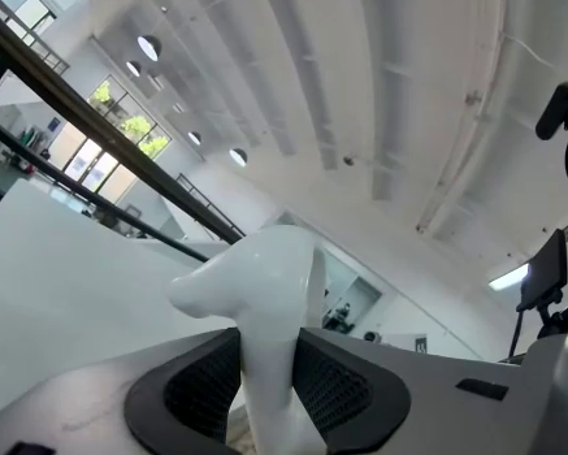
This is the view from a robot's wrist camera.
Input: How far off is the spot at pixel x=429, y=316 from whoever took this picture?
a) 3.27 m
b) 1.53 m
c) 0.72 m
Output: a)
Input: how far is it the spot at pixel x=338, y=143 to the spot at pixel x=337, y=200
a) 2.78 m
b) 1.44 m
c) 0.74 m
Output: b)
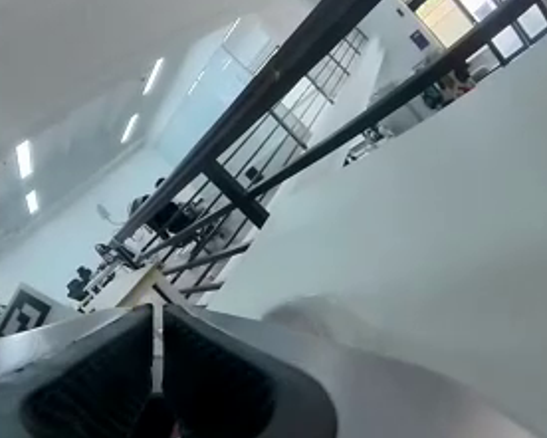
Input: How far off is the spot at pixel x=72, y=60 from whoever took this picture?
a) 2.66 m
b) 5.78 m
c) 1.22 m
d) 12.58 m
Output: a)
Input: how far is it the spot at pixel x=12, y=274 to the spot at pixel x=72, y=60
a) 2.46 m
b) 5.20 m
Output: b)
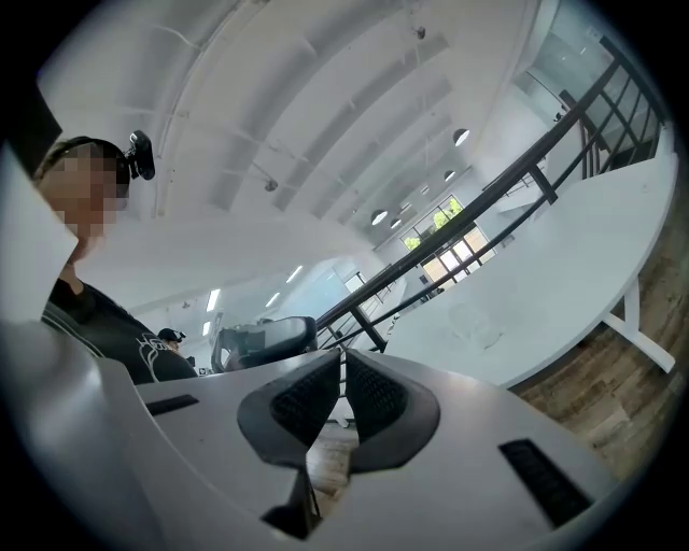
Input: How far off is the spot at pixel x=202, y=361 from whoever took this picture?
a) 2.27 m
b) 4.17 m
Output: b)
Input: how far is it the spot at pixel x=227, y=235 to the spot at pixel x=469, y=174
a) 8.66 m
b) 26.40 m
c) 15.12 m
Output: a)
